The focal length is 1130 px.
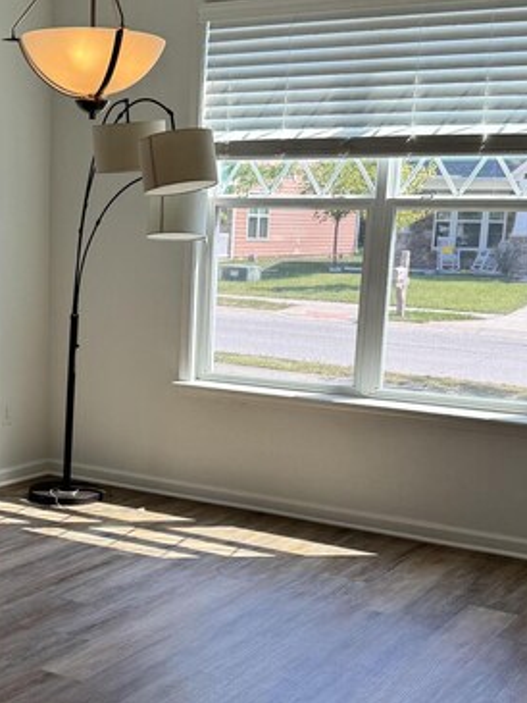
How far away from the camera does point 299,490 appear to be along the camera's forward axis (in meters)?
5.48

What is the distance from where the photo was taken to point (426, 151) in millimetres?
5040

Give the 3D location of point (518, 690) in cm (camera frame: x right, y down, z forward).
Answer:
(79, 106, 354)

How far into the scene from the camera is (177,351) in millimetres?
5723

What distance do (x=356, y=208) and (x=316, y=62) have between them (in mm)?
680

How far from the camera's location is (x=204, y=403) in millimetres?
5681

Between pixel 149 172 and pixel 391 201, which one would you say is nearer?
pixel 149 172

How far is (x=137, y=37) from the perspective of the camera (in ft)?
9.81

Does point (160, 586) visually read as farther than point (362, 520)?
No

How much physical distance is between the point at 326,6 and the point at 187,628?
9.41 ft

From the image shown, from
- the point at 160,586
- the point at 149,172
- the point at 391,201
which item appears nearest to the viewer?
the point at 149,172

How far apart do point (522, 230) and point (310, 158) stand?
1021 mm

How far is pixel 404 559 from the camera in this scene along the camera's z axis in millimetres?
4878

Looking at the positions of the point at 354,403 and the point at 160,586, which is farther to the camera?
the point at 354,403

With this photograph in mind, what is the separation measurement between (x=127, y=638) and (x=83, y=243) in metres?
2.75

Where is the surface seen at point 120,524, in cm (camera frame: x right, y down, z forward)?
(-66, 80, 517)

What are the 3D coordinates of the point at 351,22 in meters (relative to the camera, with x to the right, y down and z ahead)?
(0.37, -1.42, 5.21)

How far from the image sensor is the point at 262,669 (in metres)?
3.55

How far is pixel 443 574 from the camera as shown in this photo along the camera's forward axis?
4.69m

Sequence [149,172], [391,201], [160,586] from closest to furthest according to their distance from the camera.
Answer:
[149,172]
[160,586]
[391,201]

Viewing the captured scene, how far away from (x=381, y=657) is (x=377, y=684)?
226 mm

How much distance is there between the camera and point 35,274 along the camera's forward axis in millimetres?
6004

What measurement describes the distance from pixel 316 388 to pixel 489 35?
1677mm
